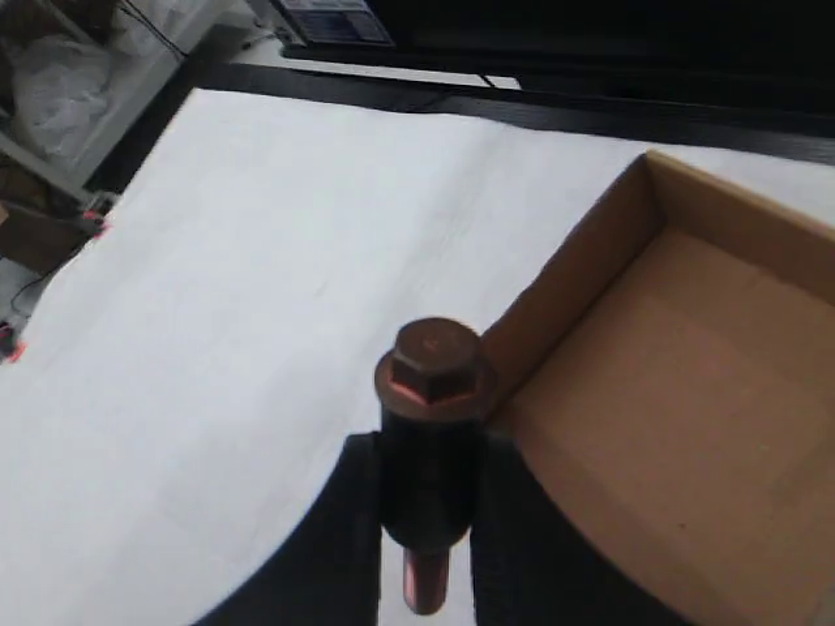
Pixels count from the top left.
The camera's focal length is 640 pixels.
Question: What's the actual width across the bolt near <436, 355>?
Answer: Probably around 14 millimetres.

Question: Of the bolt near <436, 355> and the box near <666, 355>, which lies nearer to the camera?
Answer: Closer: the bolt

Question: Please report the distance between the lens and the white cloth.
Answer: It's roughly 439 millimetres from the lens.

